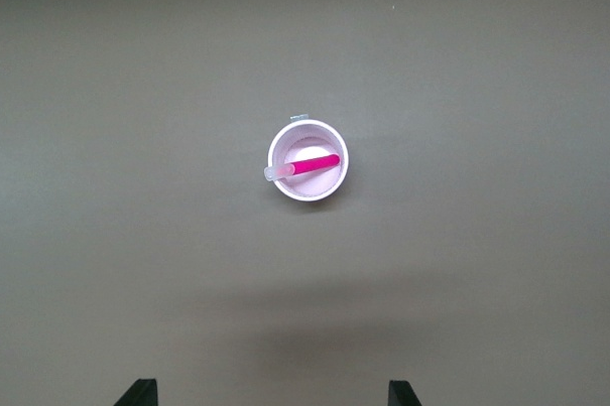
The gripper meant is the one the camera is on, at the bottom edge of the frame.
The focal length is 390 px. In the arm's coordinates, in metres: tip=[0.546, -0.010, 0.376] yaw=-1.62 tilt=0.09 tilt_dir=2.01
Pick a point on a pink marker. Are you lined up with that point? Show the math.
Pink marker: at (277, 171)
Spot straight below the gripper: (314, 250)
Gap right in the image ~ -0.034 m
Gap up in the image ~ 0.104 m
Image right, in the arm's axes = (cos(yaw), sin(yaw)) = (cos(-1.62), sin(-1.62)) = (-0.049, -0.999)
Image up, in the arm's axes = (-sin(yaw), cos(yaw)) = (0.999, -0.049)
Move = gap right * image right + gap up * image up = -0.034 * (-0.049, -0.999) + 0.104 * (0.999, -0.049) = (0.106, 0.029) m
New position = tip + move = (0.546, -0.010) + (0.106, 0.029) = (0.652, 0.019) m
Length of the move = sqrt(0.106**2 + 0.029**2) = 0.110 m
Lined up (within 0.02 m)? 0.110 >= 0.02, so no
